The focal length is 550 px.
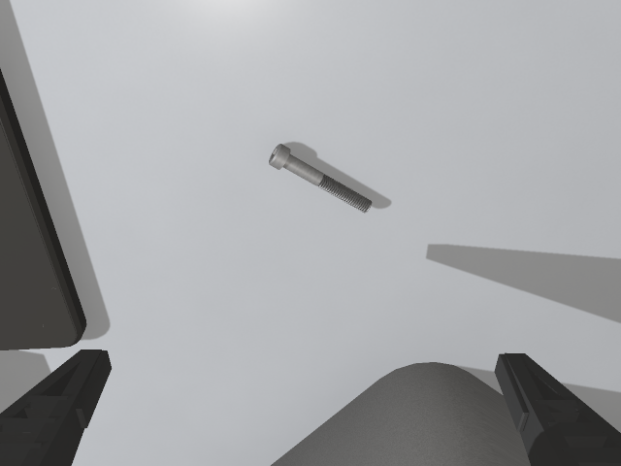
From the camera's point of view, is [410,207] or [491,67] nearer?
[491,67]

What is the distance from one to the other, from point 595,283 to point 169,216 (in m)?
0.16

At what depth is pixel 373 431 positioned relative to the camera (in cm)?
21.9

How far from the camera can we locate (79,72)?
0.17 metres

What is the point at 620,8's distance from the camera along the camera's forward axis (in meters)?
0.16

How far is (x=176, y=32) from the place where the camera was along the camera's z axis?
15.9 centimetres

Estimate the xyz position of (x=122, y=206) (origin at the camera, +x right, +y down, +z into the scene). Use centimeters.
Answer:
(-6.5, -0.9, 18.9)

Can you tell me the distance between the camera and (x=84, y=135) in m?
0.17

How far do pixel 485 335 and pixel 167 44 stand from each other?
0.16 meters

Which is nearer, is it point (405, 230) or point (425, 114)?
point (425, 114)

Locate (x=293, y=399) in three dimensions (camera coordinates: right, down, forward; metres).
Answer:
(-0.007, 0.073, 0.241)

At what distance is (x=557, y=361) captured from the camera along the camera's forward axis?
9.12 inches

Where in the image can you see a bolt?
[316,178]

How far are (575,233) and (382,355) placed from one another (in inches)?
3.49

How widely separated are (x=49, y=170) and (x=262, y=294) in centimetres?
8.6

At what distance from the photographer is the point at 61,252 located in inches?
7.69

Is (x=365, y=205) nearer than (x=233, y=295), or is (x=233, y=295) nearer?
(x=365, y=205)

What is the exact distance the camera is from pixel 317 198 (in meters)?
0.19
